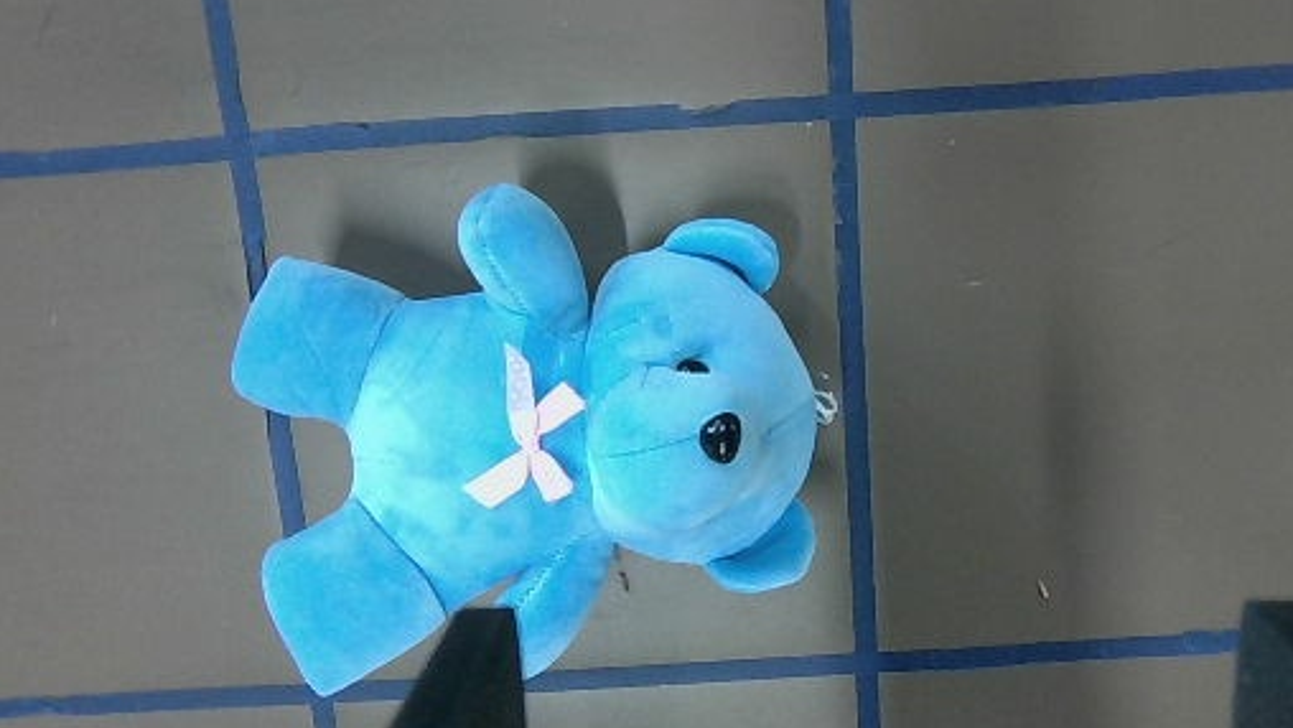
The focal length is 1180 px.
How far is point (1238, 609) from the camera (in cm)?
49.5
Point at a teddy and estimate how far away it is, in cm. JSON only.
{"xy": [535, 434], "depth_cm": 41.4}
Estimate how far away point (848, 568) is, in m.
0.490
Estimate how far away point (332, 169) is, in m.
0.466
